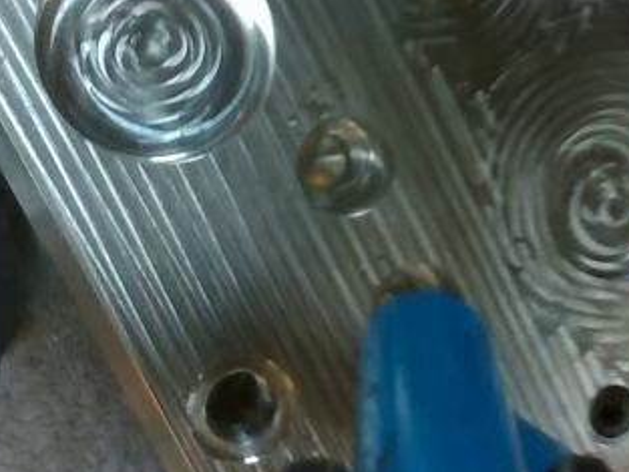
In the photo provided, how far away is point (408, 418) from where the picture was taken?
0.117 metres

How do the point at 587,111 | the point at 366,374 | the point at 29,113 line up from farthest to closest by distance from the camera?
1. the point at 587,111
2. the point at 29,113
3. the point at 366,374

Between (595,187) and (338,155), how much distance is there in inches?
2.06

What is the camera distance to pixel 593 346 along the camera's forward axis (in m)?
0.237

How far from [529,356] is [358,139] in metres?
0.054

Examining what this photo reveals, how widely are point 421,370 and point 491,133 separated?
109mm

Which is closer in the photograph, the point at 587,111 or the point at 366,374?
the point at 366,374

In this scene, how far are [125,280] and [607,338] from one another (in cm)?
9.4

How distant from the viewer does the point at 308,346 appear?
22.5 centimetres

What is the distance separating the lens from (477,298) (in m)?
0.231

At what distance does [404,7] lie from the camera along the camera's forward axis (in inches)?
8.78

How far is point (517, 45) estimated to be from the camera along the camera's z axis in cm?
22.9

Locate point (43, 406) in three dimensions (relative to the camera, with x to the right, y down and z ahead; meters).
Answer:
(-0.059, 0.037, 0.273)

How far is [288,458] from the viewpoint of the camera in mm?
226

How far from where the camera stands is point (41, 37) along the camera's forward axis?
0.693 ft

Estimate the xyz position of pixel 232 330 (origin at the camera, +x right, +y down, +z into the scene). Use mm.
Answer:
(-15, 17, 222)

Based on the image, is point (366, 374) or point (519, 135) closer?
point (366, 374)

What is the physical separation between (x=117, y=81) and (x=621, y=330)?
108 millimetres

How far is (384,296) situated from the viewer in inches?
8.95

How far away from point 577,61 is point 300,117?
0.182 ft

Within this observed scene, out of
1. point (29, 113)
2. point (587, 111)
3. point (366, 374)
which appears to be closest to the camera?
point (366, 374)

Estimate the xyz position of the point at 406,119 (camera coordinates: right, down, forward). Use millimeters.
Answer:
(17, -22, 225)
